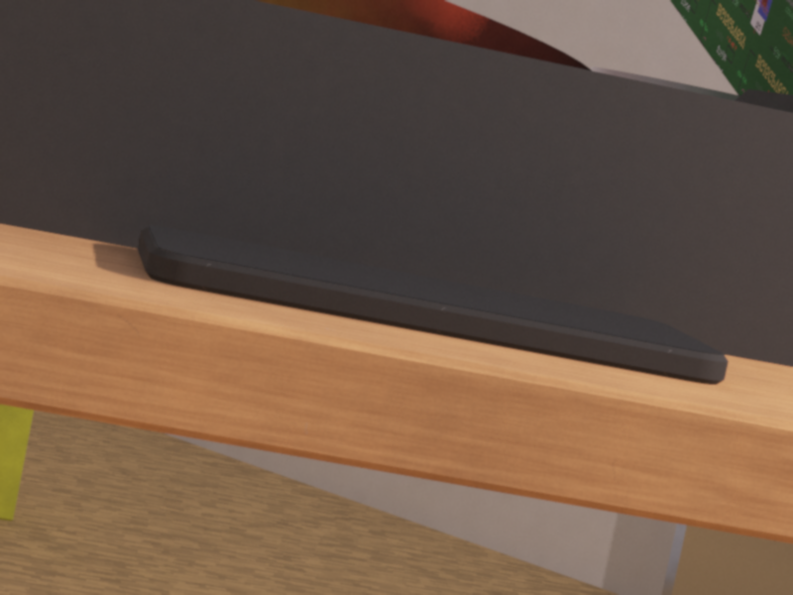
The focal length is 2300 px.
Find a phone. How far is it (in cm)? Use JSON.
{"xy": [425, 304], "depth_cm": 58.3}
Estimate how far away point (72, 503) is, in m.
3.923
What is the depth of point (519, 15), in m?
4.282
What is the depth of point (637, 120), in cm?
67.7
